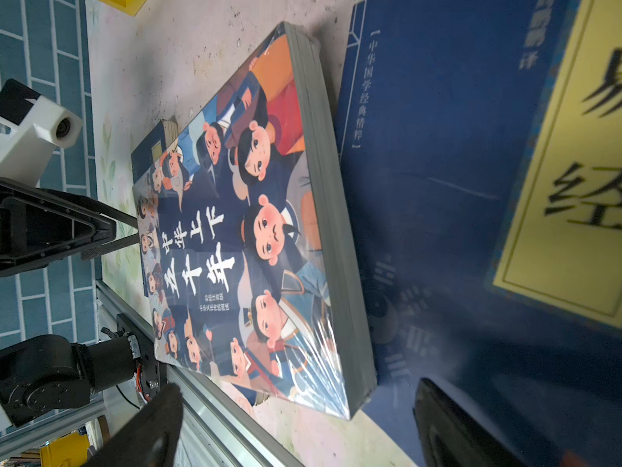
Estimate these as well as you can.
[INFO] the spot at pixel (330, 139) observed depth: 5 in.
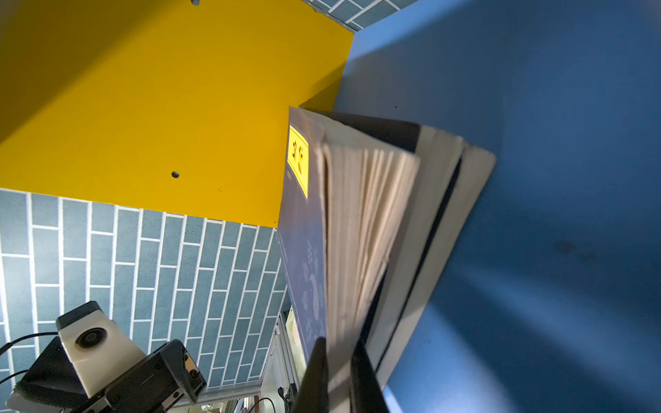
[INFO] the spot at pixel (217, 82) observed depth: 8 in.
